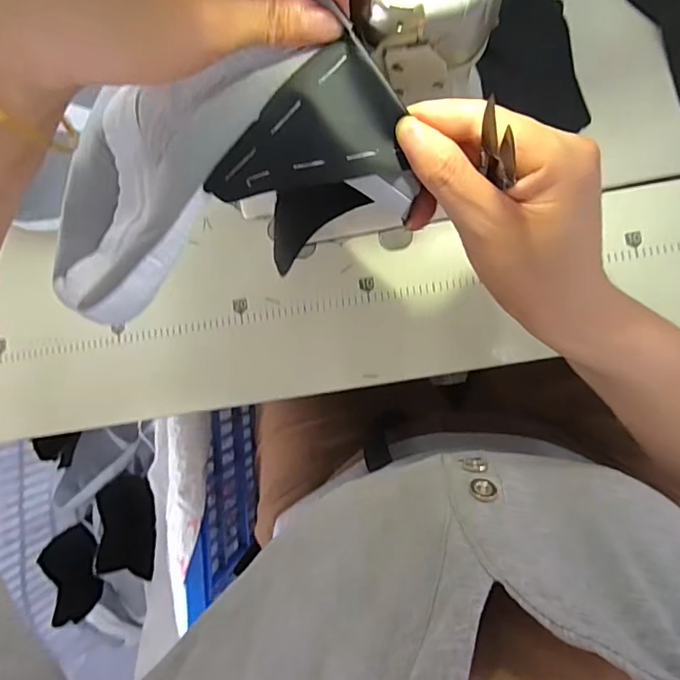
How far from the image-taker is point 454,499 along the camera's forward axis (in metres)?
0.221

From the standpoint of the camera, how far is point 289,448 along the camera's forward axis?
0.539m

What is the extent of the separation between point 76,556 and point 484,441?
76.7 centimetres

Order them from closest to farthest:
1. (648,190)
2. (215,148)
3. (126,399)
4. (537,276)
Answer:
(537,276), (215,148), (648,190), (126,399)

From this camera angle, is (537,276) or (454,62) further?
(454,62)

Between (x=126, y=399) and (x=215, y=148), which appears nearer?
(x=215, y=148)

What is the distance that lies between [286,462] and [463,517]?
13.79 inches

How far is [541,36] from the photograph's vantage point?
31.9 centimetres

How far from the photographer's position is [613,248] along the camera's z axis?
338 millimetres

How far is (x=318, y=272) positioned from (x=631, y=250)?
0.767 feet

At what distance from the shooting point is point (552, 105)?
331 millimetres

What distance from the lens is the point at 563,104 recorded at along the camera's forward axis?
0.329 meters

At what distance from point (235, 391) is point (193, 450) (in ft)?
0.666

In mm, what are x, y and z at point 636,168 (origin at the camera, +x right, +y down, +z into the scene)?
(214, -123, 321)

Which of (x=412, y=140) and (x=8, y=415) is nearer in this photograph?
(x=412, y=140)

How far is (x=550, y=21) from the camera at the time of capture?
12.44 inches

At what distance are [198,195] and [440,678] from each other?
0.205 metres

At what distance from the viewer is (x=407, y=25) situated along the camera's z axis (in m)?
0.187

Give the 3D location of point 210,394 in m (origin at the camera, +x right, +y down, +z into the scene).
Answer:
(-0.095, 0.038, 0.402)

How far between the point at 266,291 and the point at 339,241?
0.067 m

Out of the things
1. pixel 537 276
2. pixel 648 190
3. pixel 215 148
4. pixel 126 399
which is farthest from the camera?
pixel 126 399

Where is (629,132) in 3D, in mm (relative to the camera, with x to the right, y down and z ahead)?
(210, -150, 319)

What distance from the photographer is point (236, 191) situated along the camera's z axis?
23.2 centimetres
